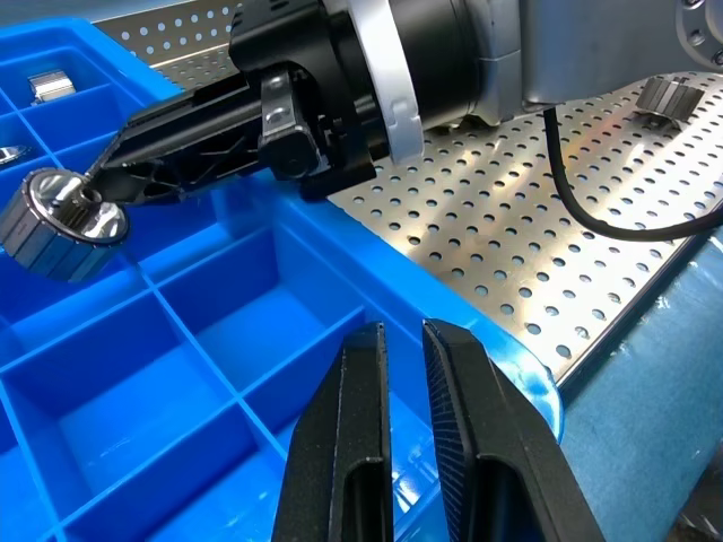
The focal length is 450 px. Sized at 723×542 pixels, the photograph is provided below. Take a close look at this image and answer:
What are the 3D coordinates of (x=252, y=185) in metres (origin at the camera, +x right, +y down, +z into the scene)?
(-0.043, -0.035, 0.175)

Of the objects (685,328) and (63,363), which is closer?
(63,363)

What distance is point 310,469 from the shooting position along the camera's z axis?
0.202 feet

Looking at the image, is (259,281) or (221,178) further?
(259,281)

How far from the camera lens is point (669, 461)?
6.25 inches

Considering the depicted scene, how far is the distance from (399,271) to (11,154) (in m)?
0.22

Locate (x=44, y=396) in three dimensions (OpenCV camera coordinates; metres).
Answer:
(-0.109, 0.042, 0.151)

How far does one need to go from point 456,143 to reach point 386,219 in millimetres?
96

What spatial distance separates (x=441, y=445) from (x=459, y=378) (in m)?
0.01

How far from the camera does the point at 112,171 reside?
0.476ft

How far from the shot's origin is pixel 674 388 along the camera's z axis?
17.9cm

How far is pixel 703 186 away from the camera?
10.88 inches

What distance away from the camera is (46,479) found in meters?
0.12

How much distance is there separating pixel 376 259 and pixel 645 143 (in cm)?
27.1

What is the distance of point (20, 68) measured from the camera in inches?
10.14

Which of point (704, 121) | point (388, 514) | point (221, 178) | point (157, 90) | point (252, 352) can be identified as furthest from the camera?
point (704, 121)

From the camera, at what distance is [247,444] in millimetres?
149

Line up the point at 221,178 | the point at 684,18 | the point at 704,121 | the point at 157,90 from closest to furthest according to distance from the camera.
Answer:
the point at 684,18
the point at 221,178
the point at 157,90
the point at 704,121

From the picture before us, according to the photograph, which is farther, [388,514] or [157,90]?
[157,90]

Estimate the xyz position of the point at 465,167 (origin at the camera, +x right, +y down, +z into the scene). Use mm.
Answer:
(67, -69, 286)

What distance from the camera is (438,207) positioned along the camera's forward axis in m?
0.26

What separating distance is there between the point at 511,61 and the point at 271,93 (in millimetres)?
69

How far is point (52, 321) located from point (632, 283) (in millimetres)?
270
